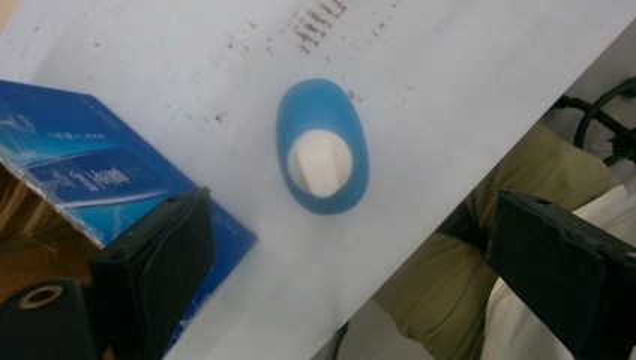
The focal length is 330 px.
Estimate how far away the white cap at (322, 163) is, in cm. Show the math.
Actual size ≈ 3.2 cm
Edge pixels: (291, 148), (349, 176)
Size in the image = √((349 - 291)² + (176 - 148)²) = 64 px
Distance from the camera = focal length × actual size / size in the image = 330 × 3.2 / 64 = 16.5 cm
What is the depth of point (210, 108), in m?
0.352
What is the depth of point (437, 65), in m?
0.331
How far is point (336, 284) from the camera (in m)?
0.371
